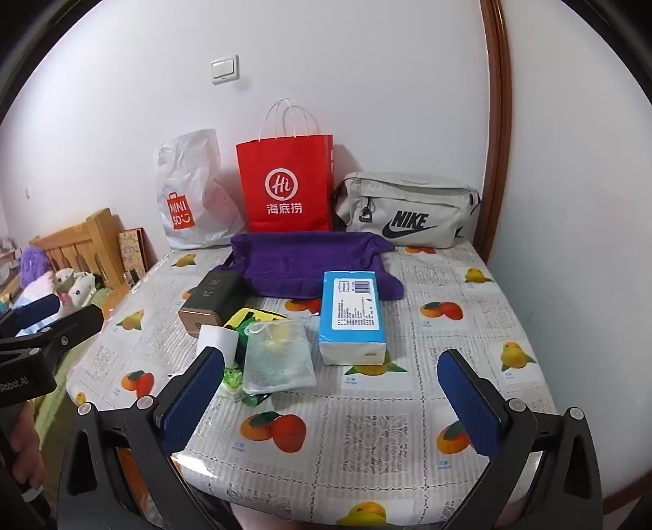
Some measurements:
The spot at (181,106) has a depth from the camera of 0.561 metres.
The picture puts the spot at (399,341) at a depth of 0.383 metres.
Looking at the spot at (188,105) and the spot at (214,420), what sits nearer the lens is the spot at (214,420).
